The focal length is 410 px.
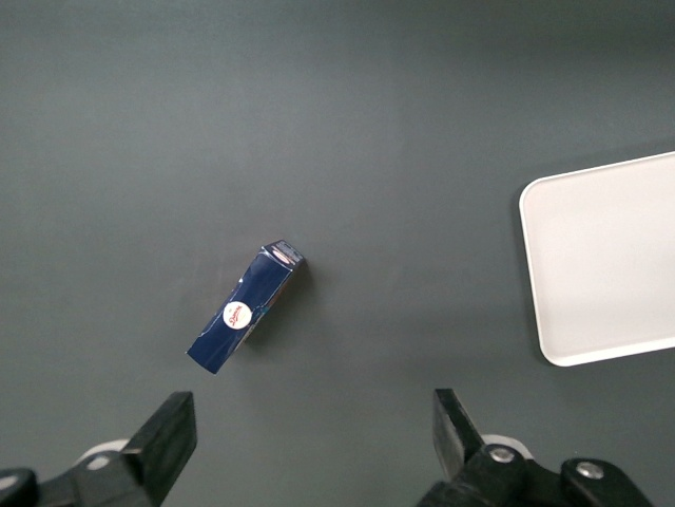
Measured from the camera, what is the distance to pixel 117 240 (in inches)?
22.73

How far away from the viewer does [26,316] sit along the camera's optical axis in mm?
594

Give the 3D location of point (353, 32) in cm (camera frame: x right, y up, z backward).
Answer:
(1.7, 29.9, -53.6)

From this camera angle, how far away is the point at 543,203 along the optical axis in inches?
21.73

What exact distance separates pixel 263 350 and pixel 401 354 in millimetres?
199

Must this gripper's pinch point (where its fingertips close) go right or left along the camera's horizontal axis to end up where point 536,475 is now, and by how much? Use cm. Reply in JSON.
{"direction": "right", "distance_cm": 6.1}

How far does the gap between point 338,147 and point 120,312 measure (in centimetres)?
39.1

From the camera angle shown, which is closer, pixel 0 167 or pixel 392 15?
pixel 392 15

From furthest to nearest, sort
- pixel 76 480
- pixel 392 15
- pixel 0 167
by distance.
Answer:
pixel 0 167 > pixel 392 15 > pixel 76 480

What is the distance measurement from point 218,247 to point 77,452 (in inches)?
15.21

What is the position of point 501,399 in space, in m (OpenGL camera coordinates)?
(0.233, -0.203, -0.589)

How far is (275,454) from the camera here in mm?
609

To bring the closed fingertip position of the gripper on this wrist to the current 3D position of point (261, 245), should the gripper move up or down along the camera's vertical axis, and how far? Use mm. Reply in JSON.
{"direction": "up", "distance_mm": 71}

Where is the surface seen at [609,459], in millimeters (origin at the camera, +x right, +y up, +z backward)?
(393, -293, -595)

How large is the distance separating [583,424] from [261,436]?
1.551ft

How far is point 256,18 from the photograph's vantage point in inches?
21.16

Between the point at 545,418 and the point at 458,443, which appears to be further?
the point at 545,418

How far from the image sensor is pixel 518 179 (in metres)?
0.552

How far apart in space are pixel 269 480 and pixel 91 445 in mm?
275

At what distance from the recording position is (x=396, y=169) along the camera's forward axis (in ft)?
1.823

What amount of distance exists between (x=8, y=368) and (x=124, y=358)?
176mm

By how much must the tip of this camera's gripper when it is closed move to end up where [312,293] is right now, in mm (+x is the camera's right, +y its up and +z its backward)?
(-27, 5, -415)

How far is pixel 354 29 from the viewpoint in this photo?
536 mm

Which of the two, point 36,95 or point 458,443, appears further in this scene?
point 36,95

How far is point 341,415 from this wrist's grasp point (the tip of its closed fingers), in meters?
0.470

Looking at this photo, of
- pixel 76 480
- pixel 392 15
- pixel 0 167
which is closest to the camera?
pixel 76 480

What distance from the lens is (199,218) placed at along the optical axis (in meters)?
0.571
